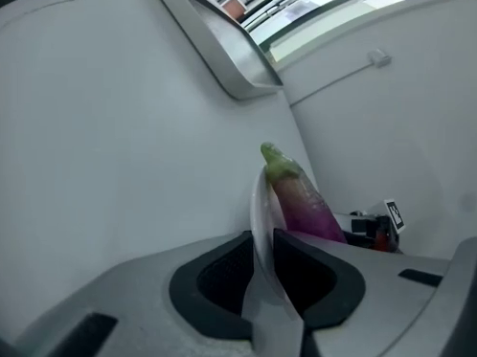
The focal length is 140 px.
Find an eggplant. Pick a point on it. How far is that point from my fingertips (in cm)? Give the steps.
Where the fingertips would meet: at (268, 225), depth ≈ 11.0 cm
Eggplant: at (303, 200), depth ≈ 11.6 cm
Forward = object depth − fingertip depth = 11.6 − 11.0 = 0.6 cm
Right of the fingertips ≈ 3.0 cm
Down from the fingertips ≈ -1.9 cm
Total distance = √(forward² + right² + down²) = √(0.6² + 3.0² + (-1.9)²) = 3.6 cm
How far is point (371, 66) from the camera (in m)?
0.477
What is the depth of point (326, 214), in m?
0.113
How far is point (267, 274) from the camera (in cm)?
9.1
